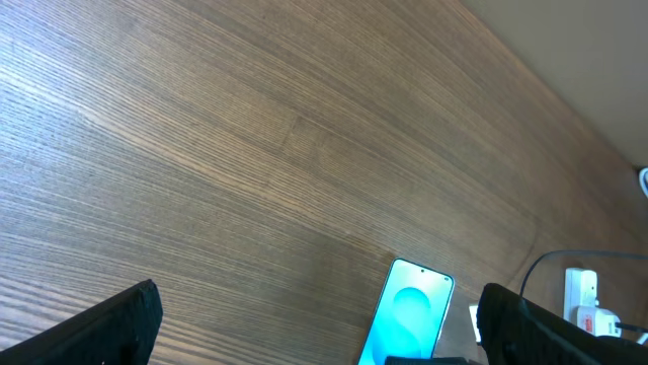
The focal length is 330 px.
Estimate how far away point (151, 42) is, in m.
0.286
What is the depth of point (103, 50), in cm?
27.0
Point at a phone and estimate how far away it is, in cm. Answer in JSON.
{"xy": [412, 305], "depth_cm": 35.2}
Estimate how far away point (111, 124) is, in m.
0.269
